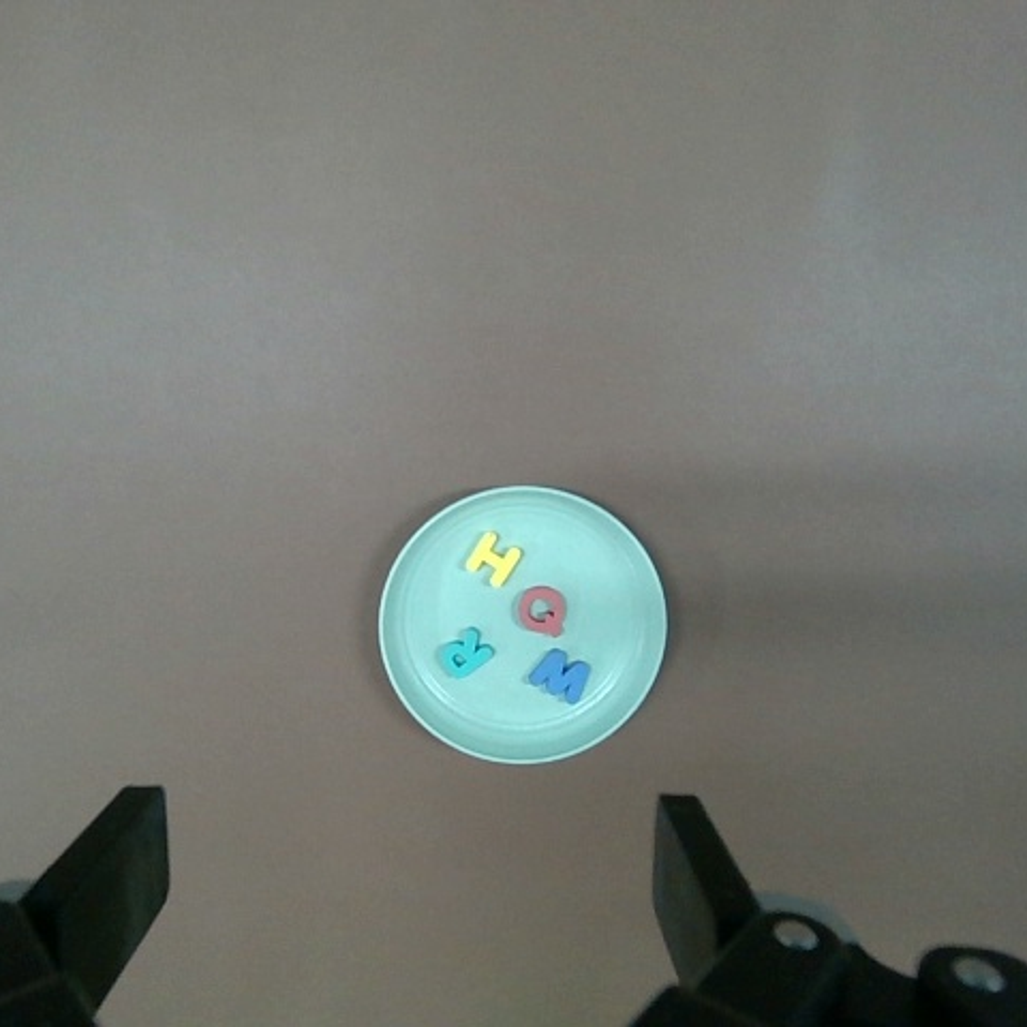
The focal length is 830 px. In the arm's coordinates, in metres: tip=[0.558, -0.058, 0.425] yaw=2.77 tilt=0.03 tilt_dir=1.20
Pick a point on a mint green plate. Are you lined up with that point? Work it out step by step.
Mint green plate: pixel (473, 696)
Spot straight below the gripper: (450, 540)
Offset right in the picture ≈ 0.013 m
Offset up in the picture ≈ -0.116 m
Picture right, in the arm's axes = (cos(yaw), sin(yaw)) = (cos(2.77), sin(2.77)) = (-0.932, 0.363)
Picture up, in the arm's axes = (-sin(yaw), cos(yaw)) = (-0.363, -0.932)
Move = offset right × picture right + offset up × picture up = 0.013 × (-0.932, 0.363) + (-0.116) × (-0.363, -0.932) = (0.030, 0.113) m
Goal = tip + move = (0.558, -0.058) + (0.030, 0.113) = (0.588, 0.055) m
Length of the move = √(0.030² + 0.113²) = 0.117 m
Lined up (within 0.02 m)? 0.117 ≥ 0.02, so no
